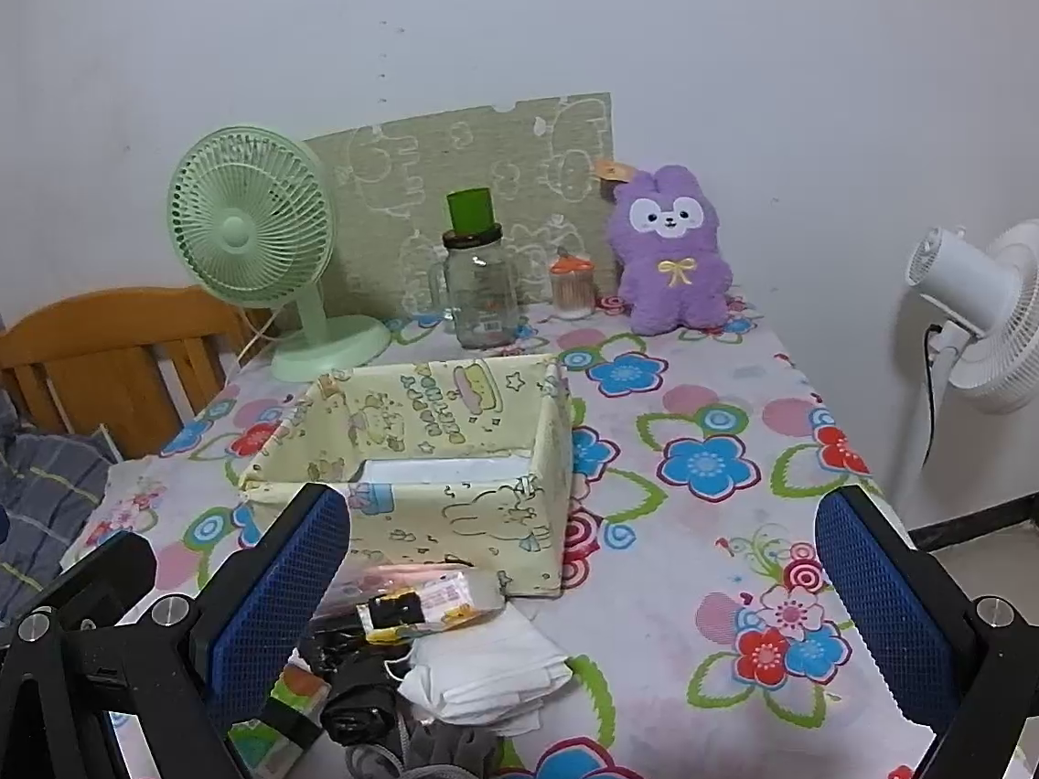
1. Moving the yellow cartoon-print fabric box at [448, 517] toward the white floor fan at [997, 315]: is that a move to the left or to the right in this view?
Right
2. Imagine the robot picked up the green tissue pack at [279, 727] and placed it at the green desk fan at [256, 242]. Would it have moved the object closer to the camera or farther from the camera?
Farther
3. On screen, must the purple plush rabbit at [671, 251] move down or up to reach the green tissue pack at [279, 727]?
Down
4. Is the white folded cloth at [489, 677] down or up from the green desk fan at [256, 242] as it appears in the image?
Down
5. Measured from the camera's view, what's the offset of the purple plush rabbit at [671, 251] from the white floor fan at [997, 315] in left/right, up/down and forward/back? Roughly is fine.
45 cm left, 7 cm up, 4 cm forward
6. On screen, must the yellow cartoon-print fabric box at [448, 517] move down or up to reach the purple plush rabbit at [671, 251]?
Up
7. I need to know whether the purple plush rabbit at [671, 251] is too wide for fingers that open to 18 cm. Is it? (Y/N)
N
